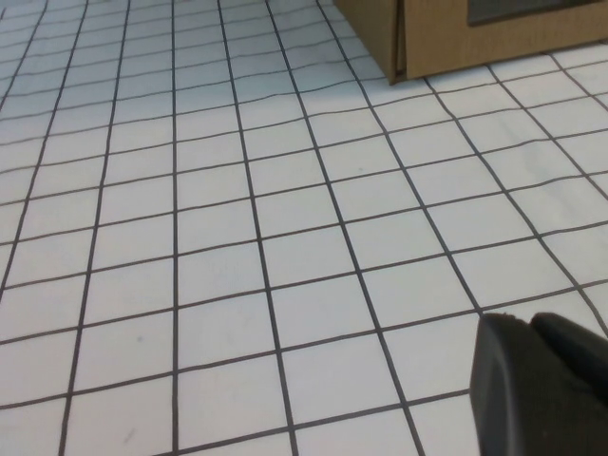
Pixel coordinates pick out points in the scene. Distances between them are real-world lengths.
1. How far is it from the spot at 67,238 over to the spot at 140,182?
Roughly 2.3 inches
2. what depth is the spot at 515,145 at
Roughly 14.0 inches
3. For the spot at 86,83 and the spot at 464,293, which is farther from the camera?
The spot at 86,83
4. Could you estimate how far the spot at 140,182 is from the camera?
Roughly 14.5 inches
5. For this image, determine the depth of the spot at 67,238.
Roughly 13.3 inches
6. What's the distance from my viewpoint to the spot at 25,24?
Roughly 23.4 inches
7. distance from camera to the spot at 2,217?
Roughly 14.1 inches
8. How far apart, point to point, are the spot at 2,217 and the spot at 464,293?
Roughly 10.9 inches
